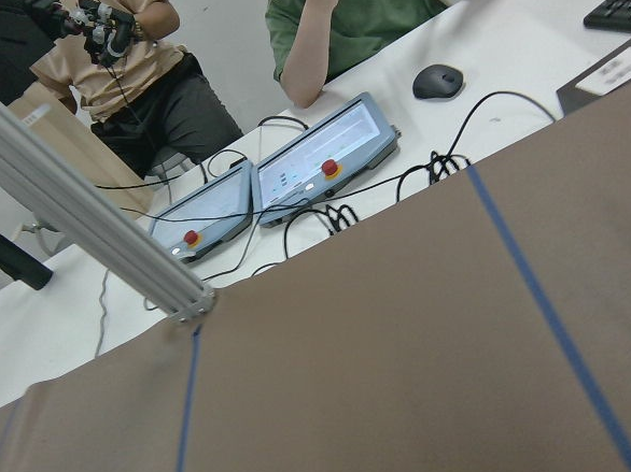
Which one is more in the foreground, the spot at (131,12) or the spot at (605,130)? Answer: The spot at (605,130) is nearer the lens.
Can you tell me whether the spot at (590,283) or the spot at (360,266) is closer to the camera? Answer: Looks like the spot at (590,283).
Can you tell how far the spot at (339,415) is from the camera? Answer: 453 mm from the camera.
